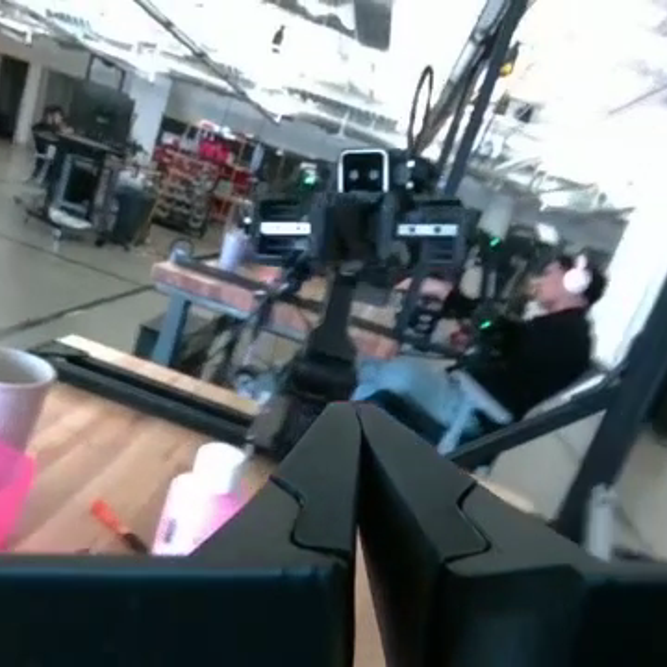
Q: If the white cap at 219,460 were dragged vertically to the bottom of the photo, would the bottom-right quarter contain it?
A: no
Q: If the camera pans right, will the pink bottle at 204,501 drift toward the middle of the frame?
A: no
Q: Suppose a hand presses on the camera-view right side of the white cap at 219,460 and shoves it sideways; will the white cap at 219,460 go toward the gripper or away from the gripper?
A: away from the gripper
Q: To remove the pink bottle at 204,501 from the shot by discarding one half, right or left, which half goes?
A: left
